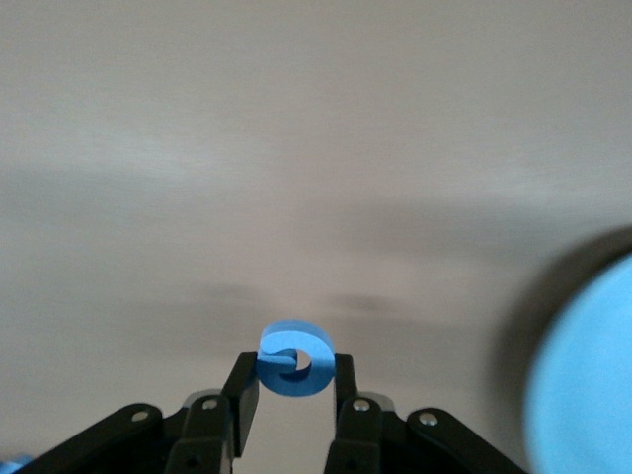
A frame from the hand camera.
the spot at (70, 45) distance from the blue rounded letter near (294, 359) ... 0.208 m
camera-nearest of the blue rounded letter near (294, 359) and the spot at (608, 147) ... the blue rounded letter near (294, 359)
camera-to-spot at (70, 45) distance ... 0.208 m
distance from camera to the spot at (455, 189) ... 0.215 m
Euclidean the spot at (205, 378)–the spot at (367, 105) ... 0.187 m
